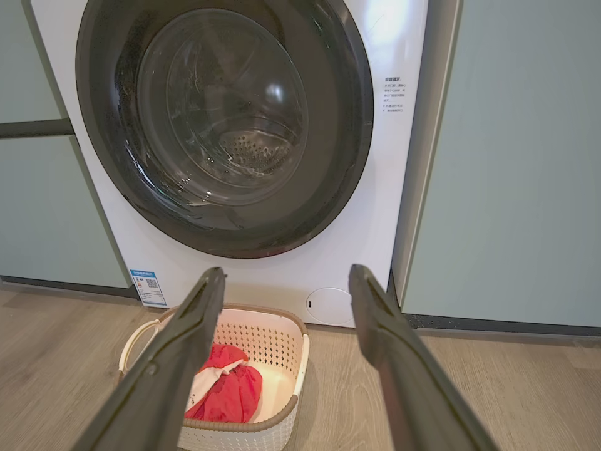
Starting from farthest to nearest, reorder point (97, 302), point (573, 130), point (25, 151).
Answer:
point (97, 302), point (25, 151), point (573, 130)

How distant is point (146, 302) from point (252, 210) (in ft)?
1.443

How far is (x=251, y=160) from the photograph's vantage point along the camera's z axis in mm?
542

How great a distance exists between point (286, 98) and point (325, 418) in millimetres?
554

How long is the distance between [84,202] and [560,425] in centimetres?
101.0

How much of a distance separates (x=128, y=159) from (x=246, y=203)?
0.235 m

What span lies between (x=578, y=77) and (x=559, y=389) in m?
0.560

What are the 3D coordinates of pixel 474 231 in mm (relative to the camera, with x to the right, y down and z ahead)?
(301, 11, 539)

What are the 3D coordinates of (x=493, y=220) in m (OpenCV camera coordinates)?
(0.325, -0.008, 0.525)

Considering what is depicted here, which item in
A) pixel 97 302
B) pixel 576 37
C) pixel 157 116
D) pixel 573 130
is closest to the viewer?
pixel 576 37

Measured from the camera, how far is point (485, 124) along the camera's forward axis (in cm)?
45.1

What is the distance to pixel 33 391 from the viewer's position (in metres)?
0.590

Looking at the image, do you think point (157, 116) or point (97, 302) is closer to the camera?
point (157, 116)

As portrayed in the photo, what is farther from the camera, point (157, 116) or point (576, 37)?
point (157, 116)

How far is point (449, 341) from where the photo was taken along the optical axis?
27.17 inches

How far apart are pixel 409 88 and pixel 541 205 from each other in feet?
0.971

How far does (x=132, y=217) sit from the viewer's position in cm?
62.2

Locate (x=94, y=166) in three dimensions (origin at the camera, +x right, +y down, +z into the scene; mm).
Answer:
(-410, -117, 573)

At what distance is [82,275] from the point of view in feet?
2.456

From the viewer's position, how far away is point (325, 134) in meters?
0.458

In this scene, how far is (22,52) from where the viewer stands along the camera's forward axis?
48.3 cm

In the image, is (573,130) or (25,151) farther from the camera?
(25,151)

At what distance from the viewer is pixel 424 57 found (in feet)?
1.384
